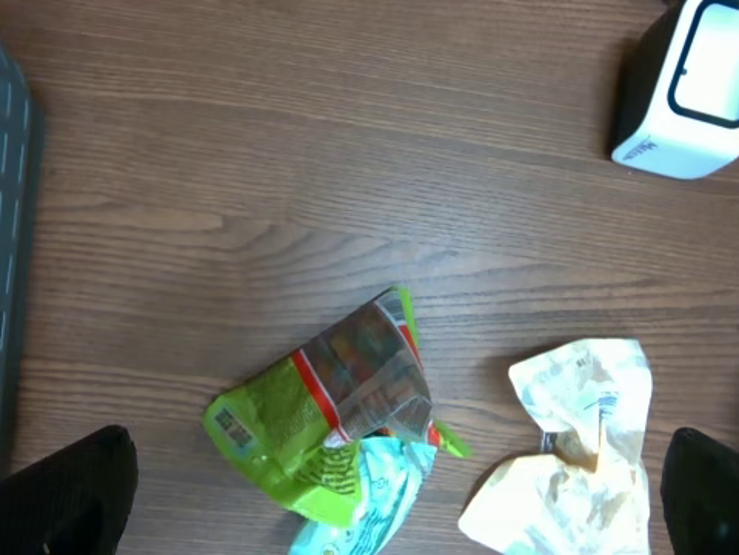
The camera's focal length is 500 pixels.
Operator: How far is the blue packet located at <394, 461> from me, looking through this camera?
[a] 54.7 centimeters [b] 34.2 centimeters
Robot: b
Operator: Before approaching the blue packet located at <394, 461>, how far must I move horizontally and vertically to be lined up?
[a] 0.2 centimeters right, 19.0 centimeters up [b] 0.2 centimeters right, 19.0 centimeters down
Robot: b
